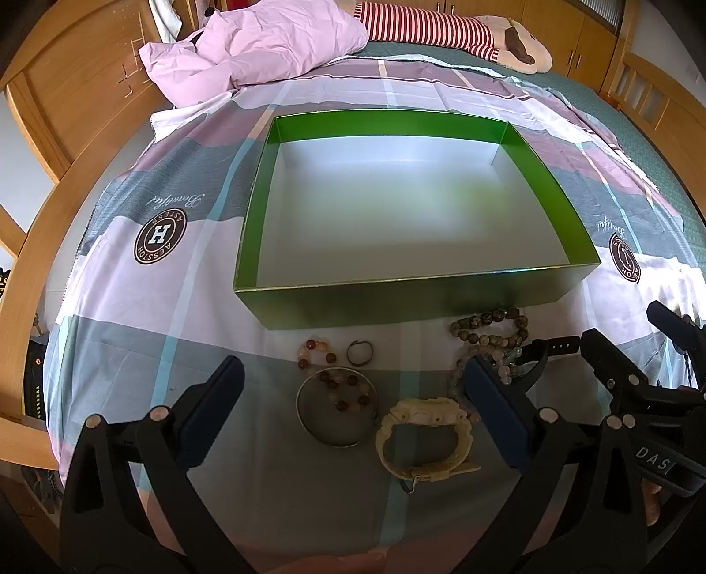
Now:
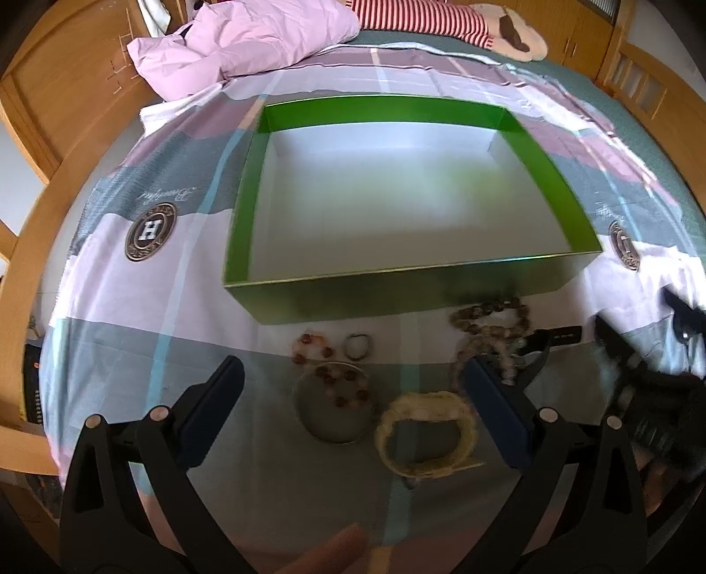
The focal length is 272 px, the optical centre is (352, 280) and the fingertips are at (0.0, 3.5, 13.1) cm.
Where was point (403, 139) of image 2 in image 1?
[409, 153]
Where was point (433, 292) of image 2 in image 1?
[433, 302]
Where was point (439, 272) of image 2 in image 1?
[439, 283]
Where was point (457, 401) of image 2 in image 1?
[455, 406]
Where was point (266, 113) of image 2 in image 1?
[276, 124]
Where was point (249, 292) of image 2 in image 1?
[257, 297]
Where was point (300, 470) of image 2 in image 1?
[302, 470]
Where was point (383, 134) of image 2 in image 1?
[388, 147]
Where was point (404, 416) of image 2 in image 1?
[403, 420]
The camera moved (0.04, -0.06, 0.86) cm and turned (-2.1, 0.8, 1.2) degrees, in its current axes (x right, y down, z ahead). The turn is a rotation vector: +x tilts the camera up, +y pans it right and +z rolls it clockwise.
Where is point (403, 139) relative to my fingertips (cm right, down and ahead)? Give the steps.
Same point in image 1: (409, 153)
Lens distortion: too large to triangulate
Depth by eye ≈ 28.2 cm
Right of the camera ≈ 5.9 cm
Down from the camera ≈ -16.4 cm
From the fingertips = (right, down, depth) − fingertips = (5.9, -16.4, 28.2) − (0.0, 3.5, 13.1) = (5.9, -19.9, 15.1) cm
If I closed now, would that point be between the fingertips? no
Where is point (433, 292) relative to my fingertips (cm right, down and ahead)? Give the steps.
Same point in image 1: (433, 302)
Lens distortion: small
Corrected for the turn = (433, 302) rotated by (2.1, -0.8, -1.2) degrees = (429, 290)
Shift in x = 429 − 433 = -4 px, too small to triangulate
Depth by eye ≈ 17.4 cm
Right of the camera = (x − centre x) × depth ÷ focal length = (433 − 352) × 17.4 ÷ 272 = 5.2 cm
Down from the camera = (y − centre y) × depth ÷ focal length = (292 − 280) × 17.4 ÷ 272 = 0.8 cm
From the fingertips = (right, down, depth) − fingertips = (5.2, 0.8, 17.4) − (0.0, 3.5, 13.1) = (5.2, -2.7, 4.3) cm
If I closed now, would that point be between the fingertips? no
